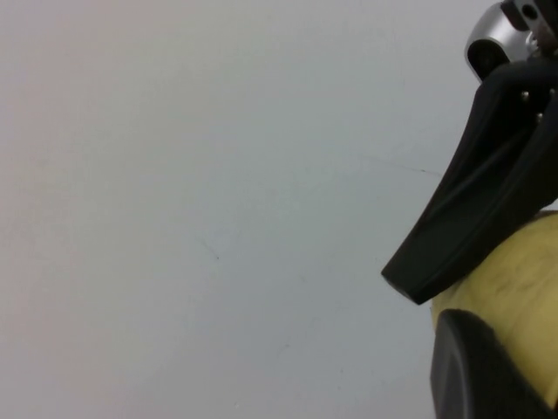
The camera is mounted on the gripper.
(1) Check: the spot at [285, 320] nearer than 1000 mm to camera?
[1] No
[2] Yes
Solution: [2]
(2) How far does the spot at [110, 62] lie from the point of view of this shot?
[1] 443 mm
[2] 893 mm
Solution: [1]
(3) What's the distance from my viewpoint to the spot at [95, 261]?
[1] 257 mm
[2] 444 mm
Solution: [2]
